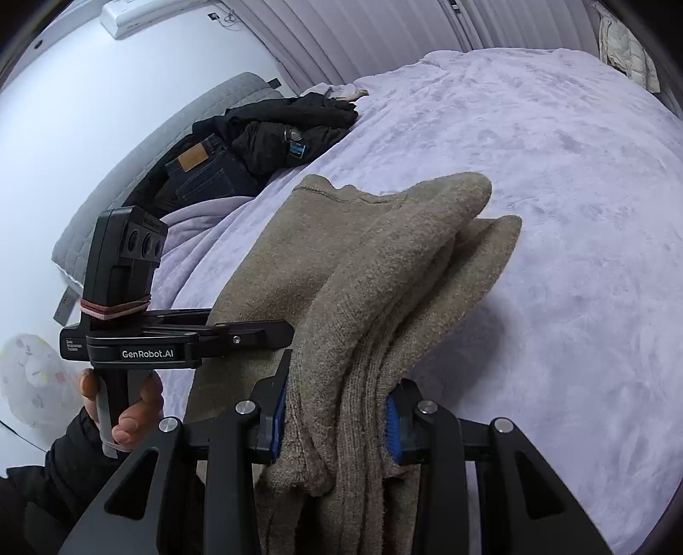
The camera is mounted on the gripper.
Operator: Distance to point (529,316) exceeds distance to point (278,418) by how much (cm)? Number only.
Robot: 9.8
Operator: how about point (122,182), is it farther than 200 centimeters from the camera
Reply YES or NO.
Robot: NO
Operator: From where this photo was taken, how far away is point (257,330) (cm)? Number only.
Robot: 16.4
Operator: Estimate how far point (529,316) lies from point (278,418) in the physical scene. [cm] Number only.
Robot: 21.1
